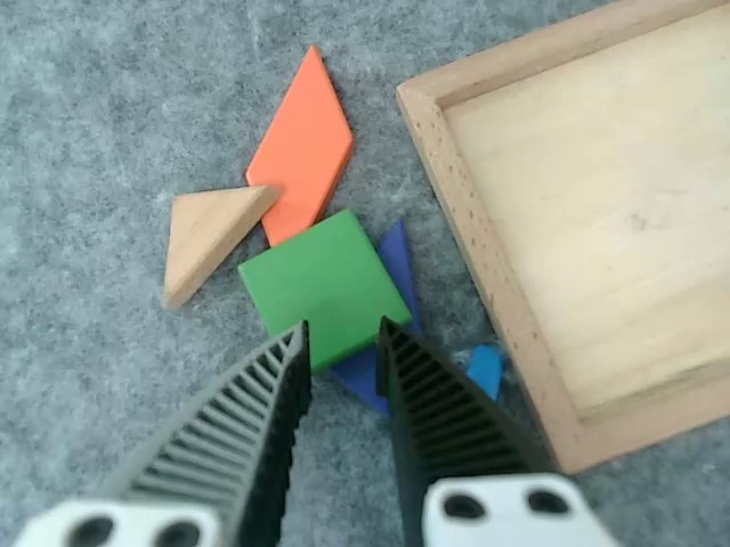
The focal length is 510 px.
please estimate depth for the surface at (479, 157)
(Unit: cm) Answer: Roughly 15.9cm.
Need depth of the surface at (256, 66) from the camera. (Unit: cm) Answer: Roughly 17.3cm.
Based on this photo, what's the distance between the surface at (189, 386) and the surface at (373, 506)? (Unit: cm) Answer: Roughly 6.3cm.
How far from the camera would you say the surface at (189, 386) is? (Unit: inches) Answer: Roughly 6.0in.
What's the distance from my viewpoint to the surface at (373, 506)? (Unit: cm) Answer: Roughly 14.1cm.
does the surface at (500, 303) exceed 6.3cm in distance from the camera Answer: Yes.
